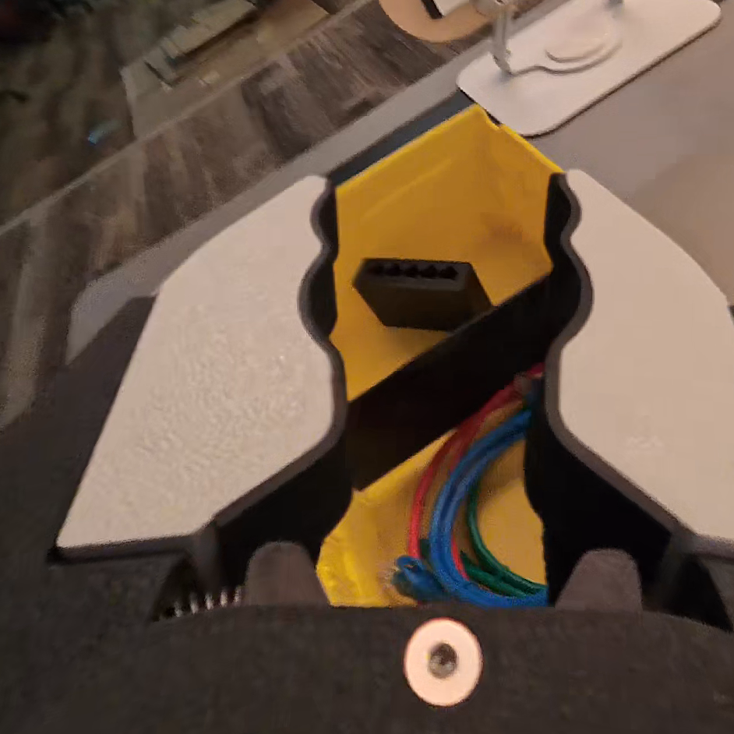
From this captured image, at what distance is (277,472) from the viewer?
0.07 m

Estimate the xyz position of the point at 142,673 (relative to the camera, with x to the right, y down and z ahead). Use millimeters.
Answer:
(-16, 22, 58)

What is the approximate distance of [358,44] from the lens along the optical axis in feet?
7.78

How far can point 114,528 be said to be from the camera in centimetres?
7.1

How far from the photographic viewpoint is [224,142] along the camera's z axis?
7.935 feet

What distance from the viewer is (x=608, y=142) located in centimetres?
46.2

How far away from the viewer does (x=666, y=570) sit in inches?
2.63

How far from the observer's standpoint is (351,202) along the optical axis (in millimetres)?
418

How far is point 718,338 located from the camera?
8.2 cm

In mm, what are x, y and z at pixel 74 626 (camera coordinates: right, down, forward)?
(-24, 21, 65)

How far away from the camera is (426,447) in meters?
0.40

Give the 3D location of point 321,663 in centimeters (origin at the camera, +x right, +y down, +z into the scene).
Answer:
(-0.3, 2.2, 5.7)
